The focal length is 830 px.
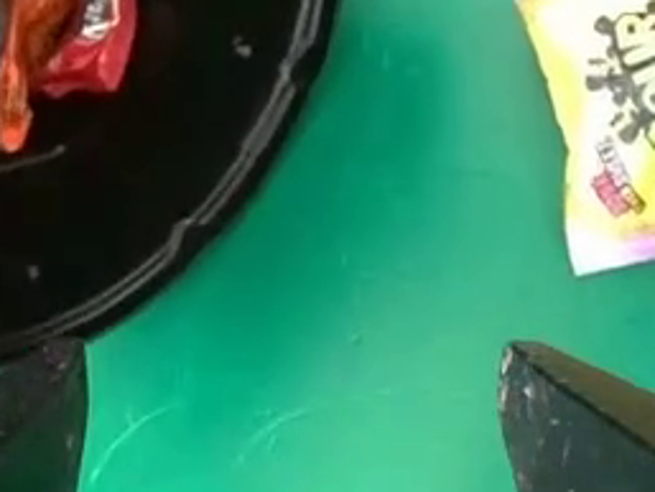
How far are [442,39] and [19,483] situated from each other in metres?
0.195

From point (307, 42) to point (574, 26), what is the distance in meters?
0.067

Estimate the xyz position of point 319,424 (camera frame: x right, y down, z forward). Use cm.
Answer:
(-0.3, 4.9, 22.9)

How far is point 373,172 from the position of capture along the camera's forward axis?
0.790 ft

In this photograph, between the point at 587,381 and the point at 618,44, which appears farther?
the point at 618,44

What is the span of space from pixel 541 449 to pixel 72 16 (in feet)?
0.606

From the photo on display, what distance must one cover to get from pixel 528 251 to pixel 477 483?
0.196 feet

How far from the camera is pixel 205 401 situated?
24.2 centimetres

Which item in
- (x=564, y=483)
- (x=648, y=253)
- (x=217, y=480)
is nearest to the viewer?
(x=564, y=483)

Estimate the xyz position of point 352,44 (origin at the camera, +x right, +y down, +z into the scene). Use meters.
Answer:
(0.007, -0.061, 0.253)

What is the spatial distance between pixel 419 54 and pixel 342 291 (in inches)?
2.83

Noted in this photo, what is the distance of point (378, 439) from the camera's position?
223 millimetres

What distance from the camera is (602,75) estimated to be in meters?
0.212

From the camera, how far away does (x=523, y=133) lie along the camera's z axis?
0.229 meters

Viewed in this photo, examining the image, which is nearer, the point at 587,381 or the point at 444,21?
the point at 587,381

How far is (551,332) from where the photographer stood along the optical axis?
0.215 m

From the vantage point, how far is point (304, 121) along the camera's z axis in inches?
9.93

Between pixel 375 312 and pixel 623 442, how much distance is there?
0.487ft

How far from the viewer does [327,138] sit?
24.8 cm

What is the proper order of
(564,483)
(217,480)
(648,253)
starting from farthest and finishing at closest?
(217,480)
(648,253)
(564,483)

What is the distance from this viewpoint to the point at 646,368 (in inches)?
8.12

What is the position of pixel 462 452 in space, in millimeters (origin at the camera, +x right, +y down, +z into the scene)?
(33, 52, 215)

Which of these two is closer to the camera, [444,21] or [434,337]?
[434,337]
